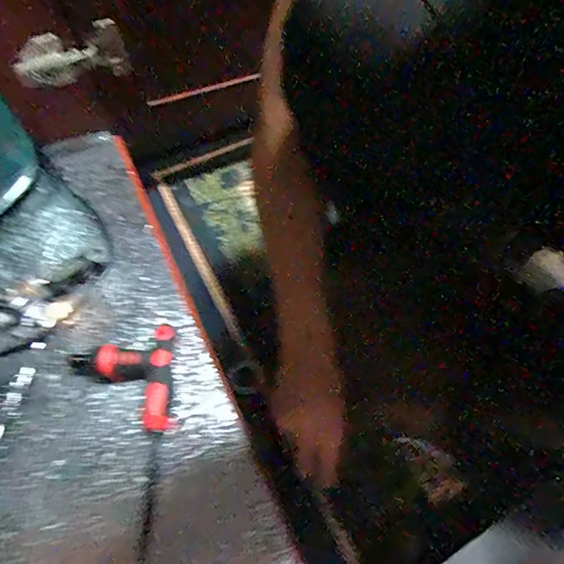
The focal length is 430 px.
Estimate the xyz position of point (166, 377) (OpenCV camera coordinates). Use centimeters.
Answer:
(-11.6, 9.5, 42.5)

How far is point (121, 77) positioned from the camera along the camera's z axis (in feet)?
1.74

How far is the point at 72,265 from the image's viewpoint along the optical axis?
0.48 m

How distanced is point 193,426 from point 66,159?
387 millimetres

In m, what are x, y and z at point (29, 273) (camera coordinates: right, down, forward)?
(-0.287, -0.010, 0.481)

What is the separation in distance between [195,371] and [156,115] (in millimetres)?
406

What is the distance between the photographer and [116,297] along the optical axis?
0.47 meters

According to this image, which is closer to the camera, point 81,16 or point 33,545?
point 33,545

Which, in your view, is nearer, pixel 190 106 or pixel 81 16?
pixel 81 16

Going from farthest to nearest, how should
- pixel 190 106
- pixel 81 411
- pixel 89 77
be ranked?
pixel 190 106, pixel 89 77, pixel 81 411

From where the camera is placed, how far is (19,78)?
18.08 inches

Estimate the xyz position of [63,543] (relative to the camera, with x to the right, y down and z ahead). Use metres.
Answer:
(-0.185, 0.222, 0.359)

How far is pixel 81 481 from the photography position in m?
0.38

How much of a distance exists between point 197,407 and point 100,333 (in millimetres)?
133

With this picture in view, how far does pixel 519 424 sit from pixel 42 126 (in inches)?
23.47

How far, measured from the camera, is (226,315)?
0.60 metres

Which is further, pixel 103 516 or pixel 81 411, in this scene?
pixel 81 411

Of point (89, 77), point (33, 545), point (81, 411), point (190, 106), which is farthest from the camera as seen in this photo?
point (190, 106)

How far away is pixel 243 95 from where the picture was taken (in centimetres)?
73.1

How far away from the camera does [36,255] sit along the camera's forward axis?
0.49 metres

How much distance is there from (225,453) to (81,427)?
14.0cm

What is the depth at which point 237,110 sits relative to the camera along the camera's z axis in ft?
2.41

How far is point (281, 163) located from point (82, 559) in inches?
14.94
